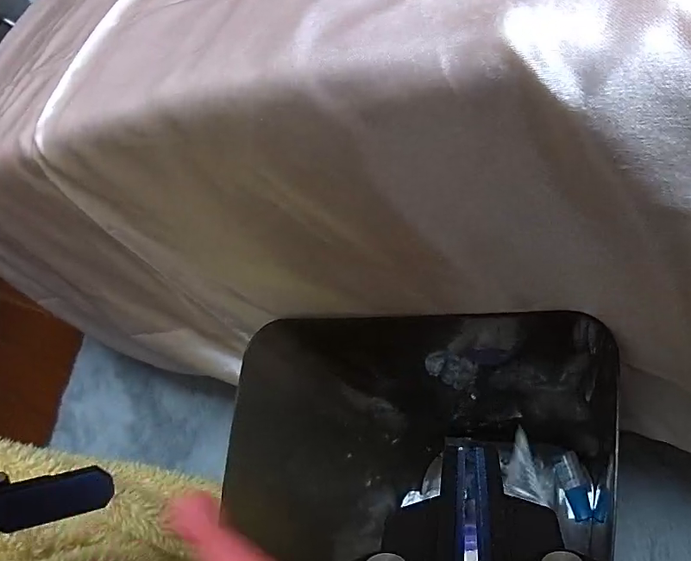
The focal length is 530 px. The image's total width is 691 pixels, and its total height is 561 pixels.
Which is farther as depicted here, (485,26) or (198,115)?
(198,115)

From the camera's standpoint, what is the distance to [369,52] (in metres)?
0.104

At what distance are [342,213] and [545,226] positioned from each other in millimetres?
59

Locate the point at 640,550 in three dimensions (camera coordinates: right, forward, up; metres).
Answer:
(0.221, 0.324, -0.209)

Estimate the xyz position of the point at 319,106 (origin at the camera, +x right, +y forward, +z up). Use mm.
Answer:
(-7, 115, 39)

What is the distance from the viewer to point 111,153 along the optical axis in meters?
0.172

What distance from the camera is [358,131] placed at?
11.6 centimetres

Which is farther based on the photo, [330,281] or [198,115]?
[330,281]

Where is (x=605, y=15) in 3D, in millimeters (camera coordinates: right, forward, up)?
(43, 78, 49)

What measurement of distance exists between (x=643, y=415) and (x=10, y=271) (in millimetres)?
527

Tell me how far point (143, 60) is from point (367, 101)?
0.104 m

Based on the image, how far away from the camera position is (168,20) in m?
0.176

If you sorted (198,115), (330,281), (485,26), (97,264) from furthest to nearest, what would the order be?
(97,264) > (330,281) > (198,115) > (485,26)

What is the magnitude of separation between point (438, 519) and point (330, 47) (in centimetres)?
9.9

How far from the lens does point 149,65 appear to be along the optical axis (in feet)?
0.528

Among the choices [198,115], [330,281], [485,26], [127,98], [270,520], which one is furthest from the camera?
[270,520]

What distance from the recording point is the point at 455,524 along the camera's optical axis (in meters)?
0.085

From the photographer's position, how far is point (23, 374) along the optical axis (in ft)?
2.807

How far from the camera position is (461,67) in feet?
0.302

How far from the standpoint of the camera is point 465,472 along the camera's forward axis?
3.99 inches

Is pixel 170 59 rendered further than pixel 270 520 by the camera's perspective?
No

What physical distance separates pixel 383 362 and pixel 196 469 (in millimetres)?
416

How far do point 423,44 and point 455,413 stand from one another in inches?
6.44
